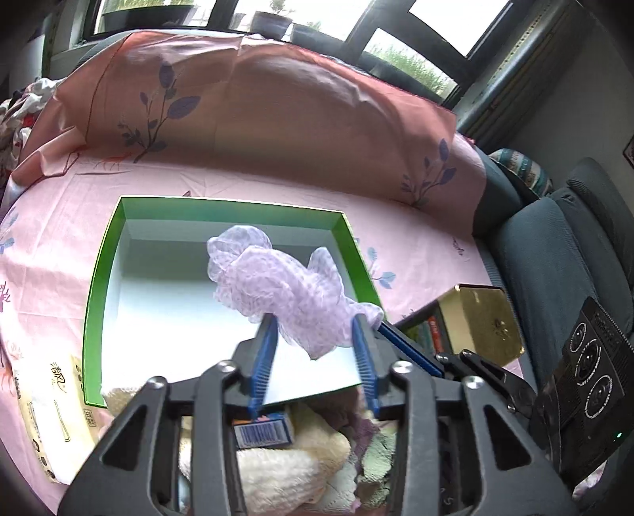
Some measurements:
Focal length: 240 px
**Question:** the depth at the pink sheet at <416, 246>? (in centimetres)
**Answer:** Along the camera's viewing axis, the pink sheet at <416, 246> is 45.3 centimeters out.

**Question:** Find the distance between point <165, 268> and the camera. (in centimetres)
**Answer:** Relative to the camera, point <165, 268> sits at a depth of 23.5 centimeters.

**Question:** If I'm looking through this camera, how far away is the lilac scrunchie at <277, 285>? (in centimetres)
**Answer:** The lilac scrunchie at <277, 285> has a depth from the camera of 11.8 centimeters.

**Question:** The lilac scrunchie at <277, 285> to the pink sheet at <416, 246>, how far? (in centimetres)
**Answer:** The distance from the lilac scrunchie at <277, 285> to the pink sheet at <416, 246> is 39.9 centimeters.

**Question:** Quick one: point <384, 348> nearer the lens than point <464, 301>?
**Answer:** Yes.

